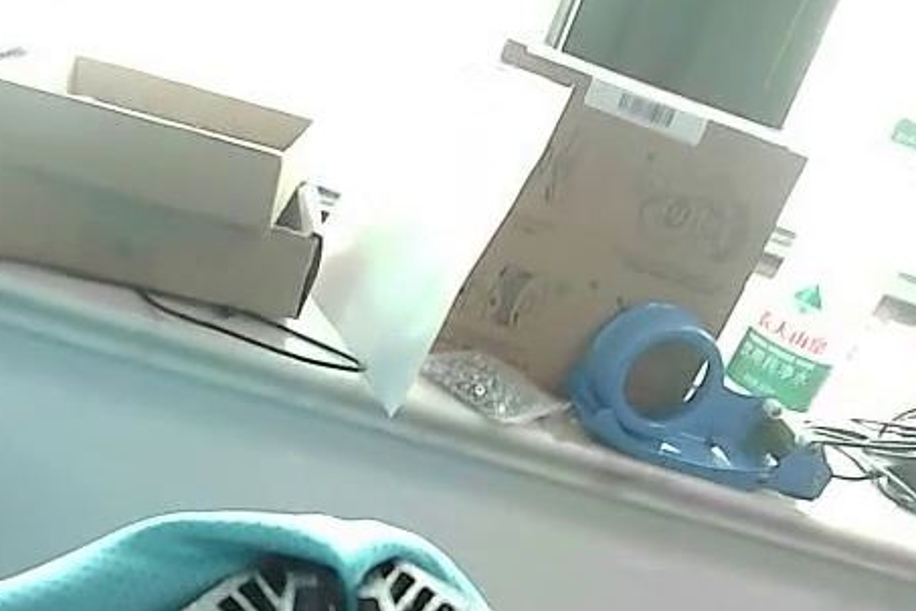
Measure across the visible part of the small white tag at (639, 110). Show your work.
Actual size ~ 7.3 cm
Endpoints: (589, 91), (702, 134)
Apparent size = sqrt((702 - 589)**2 + (134 - 91)**2) = 121 px
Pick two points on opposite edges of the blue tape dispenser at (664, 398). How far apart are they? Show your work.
Actual size ~ 13.4 cm
Endpoints: (600, 332), (752, 489)
Apparent size = sqrt((752 - 600)**2 + (489 - 332)**2) = 219 px
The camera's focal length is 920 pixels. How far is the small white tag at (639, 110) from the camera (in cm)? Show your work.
Distance = focal length * actual size / apparent size = 920 * 7.3 / 121 = 55.5 cm
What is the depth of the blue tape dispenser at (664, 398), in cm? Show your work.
Distance = focal length * actual size / apparent size = 920 * 13.4 / 219 = 56.3 cm
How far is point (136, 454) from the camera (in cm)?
54.3
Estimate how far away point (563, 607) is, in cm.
59.0
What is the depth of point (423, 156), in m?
0.56
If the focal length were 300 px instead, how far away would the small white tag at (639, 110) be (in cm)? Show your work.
Distance = focal length * actual size / apparent size = 300 * 7.3 / 121 = 18.1 cm
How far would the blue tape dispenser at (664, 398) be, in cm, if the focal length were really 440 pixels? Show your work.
Distance = focal length * actual size / apparent size = 440 * 13.4 / 219 = 26.9 cm
